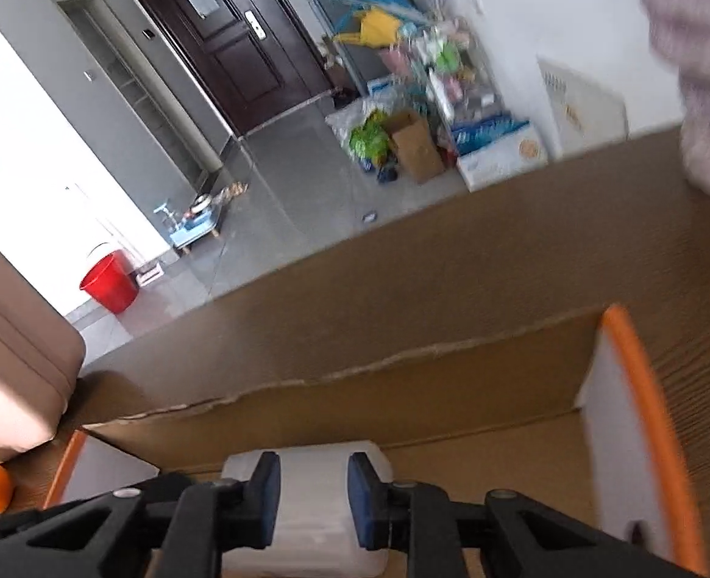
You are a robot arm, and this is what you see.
1. Depth to the box near (634, 416), please.
138 millimetres
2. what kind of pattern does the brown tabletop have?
dark wood grain
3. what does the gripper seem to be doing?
handling a whitish object in a cardboard box
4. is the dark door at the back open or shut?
the dark door looks shut.
